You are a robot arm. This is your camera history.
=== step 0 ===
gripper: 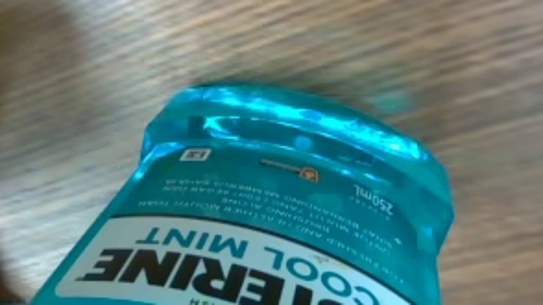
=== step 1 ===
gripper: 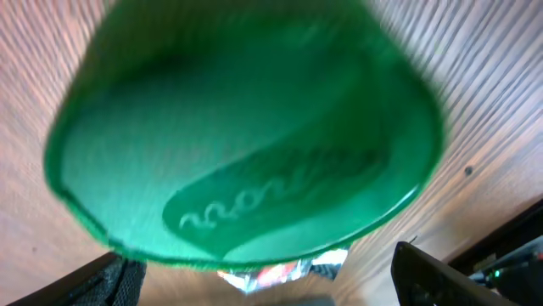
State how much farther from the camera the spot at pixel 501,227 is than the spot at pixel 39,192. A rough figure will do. 6 in farther.
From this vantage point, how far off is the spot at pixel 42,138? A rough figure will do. Its depth is about 5 in.
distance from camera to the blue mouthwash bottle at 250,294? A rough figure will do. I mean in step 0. About 3 in from the camera.
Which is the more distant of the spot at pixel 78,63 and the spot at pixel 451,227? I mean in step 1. The spot at pixel 451,227.
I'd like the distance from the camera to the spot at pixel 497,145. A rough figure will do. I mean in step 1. It's 8 in away.
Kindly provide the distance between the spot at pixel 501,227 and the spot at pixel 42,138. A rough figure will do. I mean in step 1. Looks like 17 in.
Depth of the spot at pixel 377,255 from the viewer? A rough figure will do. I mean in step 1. Approximately 13 in.
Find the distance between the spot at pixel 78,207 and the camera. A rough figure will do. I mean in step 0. Roughly 7 in from the viewpoint.
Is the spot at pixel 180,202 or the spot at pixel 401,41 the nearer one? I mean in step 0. Closer: the spot at pixel 180,202
